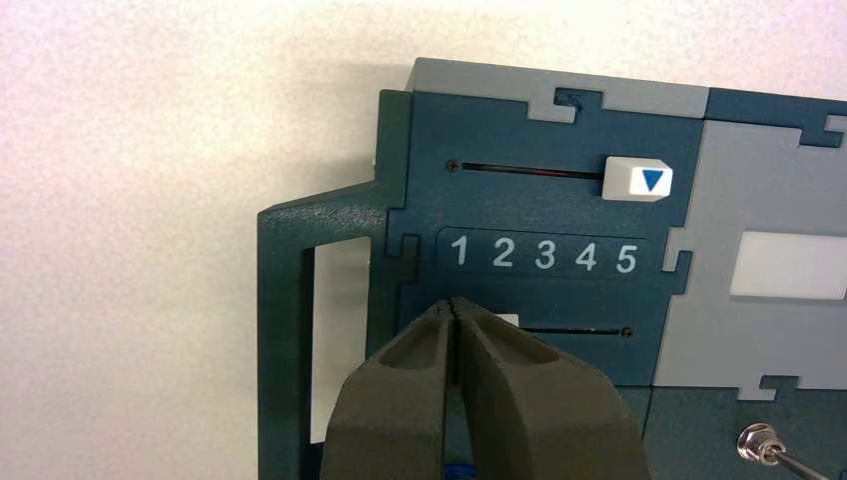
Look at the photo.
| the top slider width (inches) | 0.5 |
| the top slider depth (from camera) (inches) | 5.2 |
